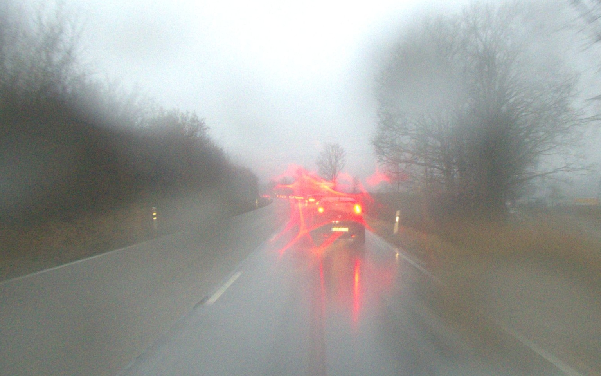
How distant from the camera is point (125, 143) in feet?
106

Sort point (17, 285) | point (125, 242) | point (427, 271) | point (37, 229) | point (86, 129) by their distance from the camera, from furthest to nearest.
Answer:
1. point (86, 129)
2. point (37, 229)
3. point (125, 242)
4. point (427, 271)
5. point (17, 285)

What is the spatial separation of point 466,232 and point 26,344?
139ft

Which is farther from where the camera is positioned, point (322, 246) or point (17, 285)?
point (322, 246)

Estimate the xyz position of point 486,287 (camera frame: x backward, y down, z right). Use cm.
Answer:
(-1048, 160, 314)

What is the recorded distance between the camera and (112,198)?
31.1 metres

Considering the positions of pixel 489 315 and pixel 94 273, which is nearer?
pixel 489 315

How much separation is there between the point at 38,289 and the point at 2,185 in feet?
36.6

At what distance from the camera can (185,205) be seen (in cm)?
4617

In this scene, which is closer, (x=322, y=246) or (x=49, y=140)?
(x=322, y=246)

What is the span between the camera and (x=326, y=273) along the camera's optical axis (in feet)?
61.6

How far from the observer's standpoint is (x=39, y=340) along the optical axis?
6.83 m

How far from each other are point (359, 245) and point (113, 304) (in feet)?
35.2

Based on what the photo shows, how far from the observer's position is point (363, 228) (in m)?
18.9

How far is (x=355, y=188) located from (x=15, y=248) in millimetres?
9619

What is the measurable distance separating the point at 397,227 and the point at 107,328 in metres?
18.1

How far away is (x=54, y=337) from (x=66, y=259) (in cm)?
870

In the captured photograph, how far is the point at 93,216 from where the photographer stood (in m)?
26.9

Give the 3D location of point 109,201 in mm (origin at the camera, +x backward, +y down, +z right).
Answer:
(-31495, 616, -9320)

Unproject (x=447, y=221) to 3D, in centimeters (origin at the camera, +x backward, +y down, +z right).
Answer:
(-4698, 242, 1108)

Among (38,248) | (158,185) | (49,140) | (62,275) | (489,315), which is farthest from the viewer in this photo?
(158,185)

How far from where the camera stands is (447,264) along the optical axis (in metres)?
14.0

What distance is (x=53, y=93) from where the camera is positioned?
24589 millimetres
